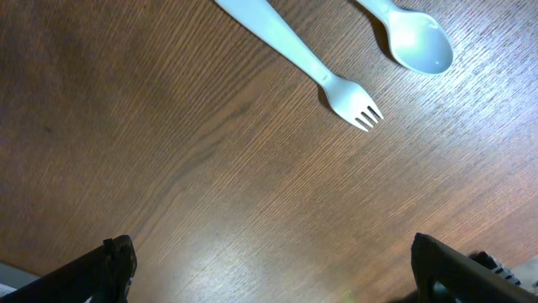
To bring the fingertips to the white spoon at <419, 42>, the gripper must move 10.4cm to the right, 6.1cm up and 12.9cm forward.
